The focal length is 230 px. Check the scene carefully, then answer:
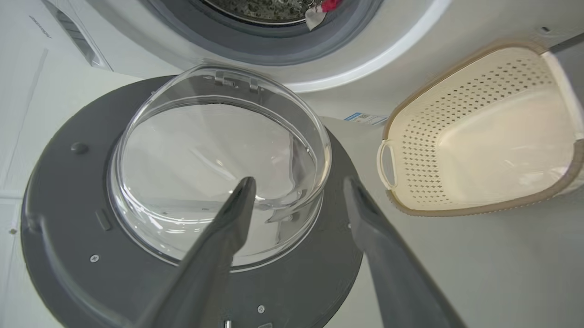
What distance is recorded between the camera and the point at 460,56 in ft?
1.078

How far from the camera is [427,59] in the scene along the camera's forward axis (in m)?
0.343

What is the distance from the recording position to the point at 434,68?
1.184ft

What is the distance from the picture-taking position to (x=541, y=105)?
0.329m

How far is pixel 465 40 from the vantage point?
29.9 cm

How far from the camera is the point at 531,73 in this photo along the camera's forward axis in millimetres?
304

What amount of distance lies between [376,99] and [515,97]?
212mm

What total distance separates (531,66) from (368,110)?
0.864ft

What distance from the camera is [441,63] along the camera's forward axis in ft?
1.137

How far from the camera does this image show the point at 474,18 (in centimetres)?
26.9

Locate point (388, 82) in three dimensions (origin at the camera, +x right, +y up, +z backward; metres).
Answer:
(0.167, 0.142, -0.405)

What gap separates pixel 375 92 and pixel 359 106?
0.058 m

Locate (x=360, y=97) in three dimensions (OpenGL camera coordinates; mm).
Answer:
(134, 131, -459)

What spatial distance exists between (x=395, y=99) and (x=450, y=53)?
136 mm

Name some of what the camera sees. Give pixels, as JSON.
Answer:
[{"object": "glass bowl", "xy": [218, 173]}]
